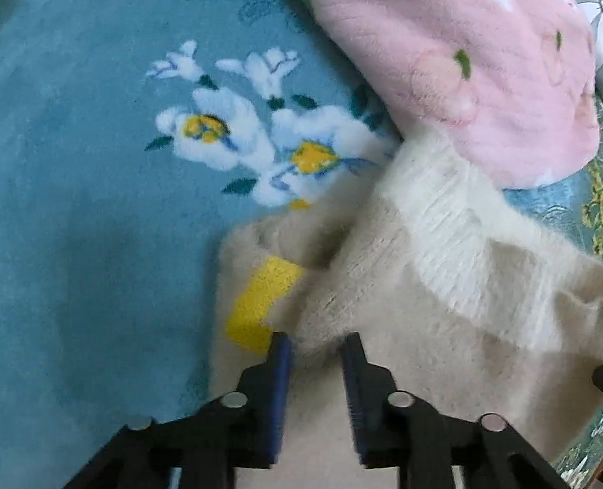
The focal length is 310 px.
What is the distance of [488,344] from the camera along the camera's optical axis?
0.457 ft

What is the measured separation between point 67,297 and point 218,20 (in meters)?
0.18

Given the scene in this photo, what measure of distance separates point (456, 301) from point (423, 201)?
0.05 meters

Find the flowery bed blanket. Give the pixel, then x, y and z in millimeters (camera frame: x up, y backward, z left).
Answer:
(62, 168), at (44, -131, 133)

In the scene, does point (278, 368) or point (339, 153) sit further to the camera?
point (339, 153)

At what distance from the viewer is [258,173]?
0.15 metres

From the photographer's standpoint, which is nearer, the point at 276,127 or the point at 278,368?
the point at 278,368

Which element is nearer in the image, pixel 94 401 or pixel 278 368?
pixel 278 368

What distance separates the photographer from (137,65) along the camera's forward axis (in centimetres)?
13.7

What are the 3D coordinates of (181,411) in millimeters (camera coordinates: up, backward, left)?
(-96, -152, 71)

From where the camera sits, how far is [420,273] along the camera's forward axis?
0.14 m

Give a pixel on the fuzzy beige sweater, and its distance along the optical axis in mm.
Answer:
(415, 320), 137 mm

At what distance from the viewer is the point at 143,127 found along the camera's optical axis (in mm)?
142

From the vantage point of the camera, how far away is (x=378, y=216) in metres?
0.12

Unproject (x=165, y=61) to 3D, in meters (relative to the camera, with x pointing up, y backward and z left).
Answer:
(0.104, -0.140, 0.077)

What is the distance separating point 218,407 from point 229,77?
6.17 inches

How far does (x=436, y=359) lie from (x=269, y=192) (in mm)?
120

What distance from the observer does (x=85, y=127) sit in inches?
5.23

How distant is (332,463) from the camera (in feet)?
0.41
